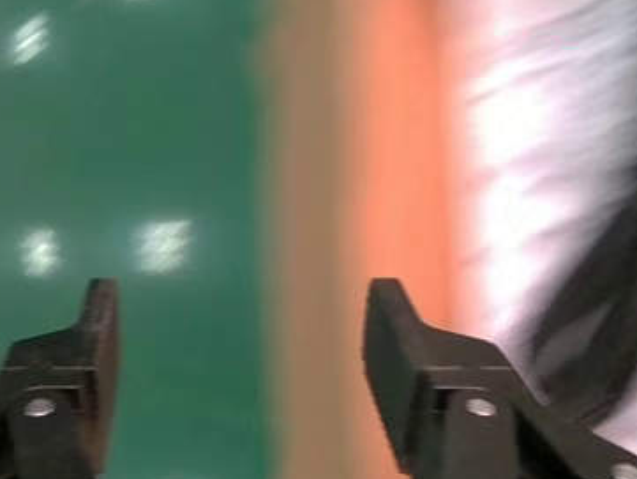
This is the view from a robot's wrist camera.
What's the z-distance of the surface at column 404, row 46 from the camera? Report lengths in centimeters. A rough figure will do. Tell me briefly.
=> The surface at column 404, row 46 has a depth from the camera of 32cm.
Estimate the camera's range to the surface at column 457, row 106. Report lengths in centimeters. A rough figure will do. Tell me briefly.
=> From the lens, the surface at column 457, row 106 is about 32cm away.
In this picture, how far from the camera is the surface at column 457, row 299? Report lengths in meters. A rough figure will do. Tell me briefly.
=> The depth of the surface at column 457, row 299 is 0.32m.
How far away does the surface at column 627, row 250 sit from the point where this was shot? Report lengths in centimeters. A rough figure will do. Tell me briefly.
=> The surface at column 627, row 250 is at a depth of 27cm.
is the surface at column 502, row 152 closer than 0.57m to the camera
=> yes
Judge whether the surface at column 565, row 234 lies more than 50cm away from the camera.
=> no
